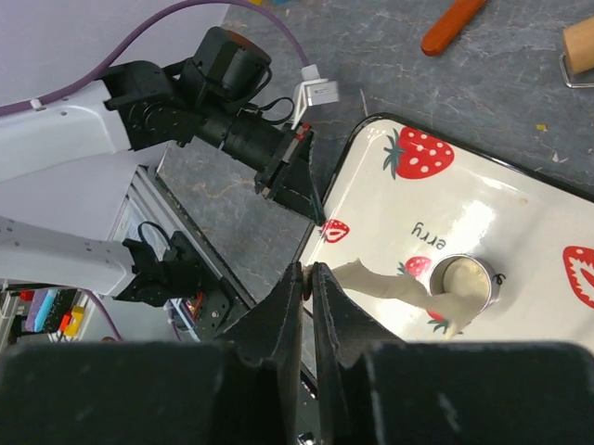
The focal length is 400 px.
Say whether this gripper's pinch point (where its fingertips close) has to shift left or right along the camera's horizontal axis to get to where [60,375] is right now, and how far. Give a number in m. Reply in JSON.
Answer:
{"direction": "left", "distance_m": 0.024}

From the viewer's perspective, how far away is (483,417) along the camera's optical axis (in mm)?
29

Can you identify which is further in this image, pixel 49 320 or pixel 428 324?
pixel 49 320

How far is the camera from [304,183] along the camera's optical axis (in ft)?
1.62

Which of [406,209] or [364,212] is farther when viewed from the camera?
[364,212]

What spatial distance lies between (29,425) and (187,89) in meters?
0.44

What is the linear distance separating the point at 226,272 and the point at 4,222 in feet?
0.99

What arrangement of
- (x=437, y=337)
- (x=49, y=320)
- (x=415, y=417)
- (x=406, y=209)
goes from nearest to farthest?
1. (x=415, y=417)
2. (x=437, y=337)
3. (x=406, y=209)
4. (x=49, y=320)

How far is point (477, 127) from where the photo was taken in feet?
1.34

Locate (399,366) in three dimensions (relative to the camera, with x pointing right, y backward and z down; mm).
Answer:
(8, -32, 12)

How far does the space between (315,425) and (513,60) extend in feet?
1.57

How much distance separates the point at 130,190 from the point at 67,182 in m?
0.12

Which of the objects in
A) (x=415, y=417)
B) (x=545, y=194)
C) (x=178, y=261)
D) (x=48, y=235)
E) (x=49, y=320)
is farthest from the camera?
(x=49, y=320)

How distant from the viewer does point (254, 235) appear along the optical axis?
2.004 feet

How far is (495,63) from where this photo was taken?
0.40m

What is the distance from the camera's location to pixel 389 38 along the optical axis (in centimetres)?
48.4

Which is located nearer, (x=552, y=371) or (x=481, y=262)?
(x=552, y=371)

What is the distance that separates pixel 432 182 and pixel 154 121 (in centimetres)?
29.5

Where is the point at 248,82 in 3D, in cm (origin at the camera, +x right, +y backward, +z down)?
(-5.1, -43.0, -14.9)

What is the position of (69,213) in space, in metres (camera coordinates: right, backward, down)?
(-0.463, -0.830, -0.018)

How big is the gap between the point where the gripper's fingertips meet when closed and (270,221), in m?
0.45

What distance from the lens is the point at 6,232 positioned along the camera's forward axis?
0.43m

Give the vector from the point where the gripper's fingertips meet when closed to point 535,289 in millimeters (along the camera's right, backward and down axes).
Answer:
(216, -209, 44)

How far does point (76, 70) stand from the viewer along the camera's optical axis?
2.215 ft

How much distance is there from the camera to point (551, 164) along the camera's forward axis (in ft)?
1.19

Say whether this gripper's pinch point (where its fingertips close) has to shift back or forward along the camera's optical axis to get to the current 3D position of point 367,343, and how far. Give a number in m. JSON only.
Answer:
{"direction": "back", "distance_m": 0.073}

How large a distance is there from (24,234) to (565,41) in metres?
0.57
